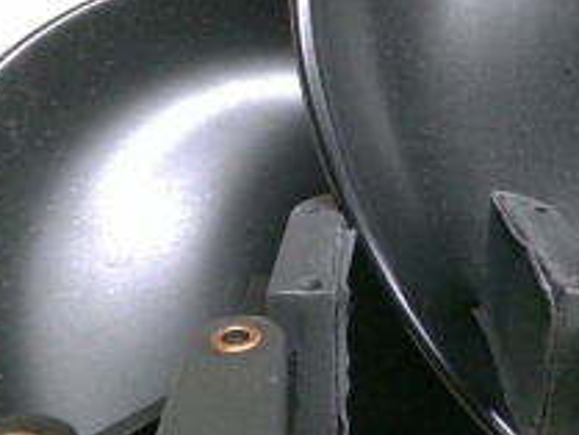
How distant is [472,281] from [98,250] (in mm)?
97

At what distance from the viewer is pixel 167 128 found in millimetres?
176

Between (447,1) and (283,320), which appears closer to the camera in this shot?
(283,320)

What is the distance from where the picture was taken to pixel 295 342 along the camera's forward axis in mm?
77

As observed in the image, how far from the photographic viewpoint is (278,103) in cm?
18.8

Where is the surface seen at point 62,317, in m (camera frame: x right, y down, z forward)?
(-0.052, 0.023, 0.148)

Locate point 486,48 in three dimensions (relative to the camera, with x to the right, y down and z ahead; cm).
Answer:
(4.5, -3.9, 13.4)

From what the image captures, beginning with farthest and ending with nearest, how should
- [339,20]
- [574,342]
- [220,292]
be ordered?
[220,292]
[339,20]
[574,342]

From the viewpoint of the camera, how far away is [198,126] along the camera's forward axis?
180mm

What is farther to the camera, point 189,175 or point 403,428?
point 189,175

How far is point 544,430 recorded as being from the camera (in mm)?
75

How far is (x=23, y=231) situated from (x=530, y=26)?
131 mm

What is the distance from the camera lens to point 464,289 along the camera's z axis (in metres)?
0.100

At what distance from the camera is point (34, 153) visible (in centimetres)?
15.5

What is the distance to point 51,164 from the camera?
6.21 inches

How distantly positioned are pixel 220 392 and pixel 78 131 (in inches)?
4.65

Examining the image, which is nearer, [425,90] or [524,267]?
[524,267]

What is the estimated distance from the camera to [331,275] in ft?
0.259

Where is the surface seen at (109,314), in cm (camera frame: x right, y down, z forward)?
(-4.3, 2.4, 15.4)

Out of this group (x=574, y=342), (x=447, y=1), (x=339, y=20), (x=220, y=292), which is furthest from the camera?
(x=220, y=292)

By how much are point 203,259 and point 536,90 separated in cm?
9.6

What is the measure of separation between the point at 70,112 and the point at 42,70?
0.012m
